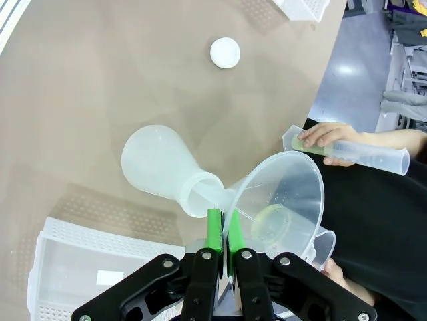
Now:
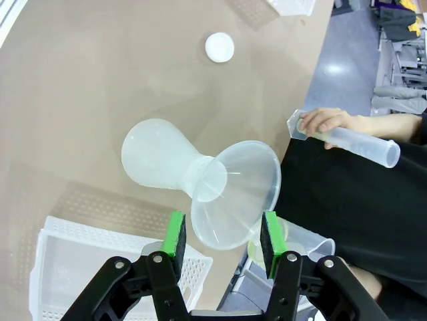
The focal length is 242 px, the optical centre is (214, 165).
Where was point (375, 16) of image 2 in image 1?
[387, 19]
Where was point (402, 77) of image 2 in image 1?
[413, 82]
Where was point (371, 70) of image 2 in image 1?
[381, 74]
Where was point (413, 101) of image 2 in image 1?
[422, 108]
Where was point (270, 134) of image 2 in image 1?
[272, 142]
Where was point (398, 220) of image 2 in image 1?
[396, 236]
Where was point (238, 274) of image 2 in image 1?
hidden
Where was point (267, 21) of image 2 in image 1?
[275, 25]
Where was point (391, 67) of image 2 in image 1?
[402, 72]
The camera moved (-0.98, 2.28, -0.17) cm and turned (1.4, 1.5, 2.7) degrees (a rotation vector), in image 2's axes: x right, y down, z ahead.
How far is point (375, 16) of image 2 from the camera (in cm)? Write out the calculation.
Match in image 1: (387, 19)
Lens distortion: too large to triangulate
Depth ≈ 248.6 cm
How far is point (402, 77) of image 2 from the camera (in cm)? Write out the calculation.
Match in image 1: (413, 82)
Lens distortion: too large to triangulate
Depth ≈ 307.8 cm
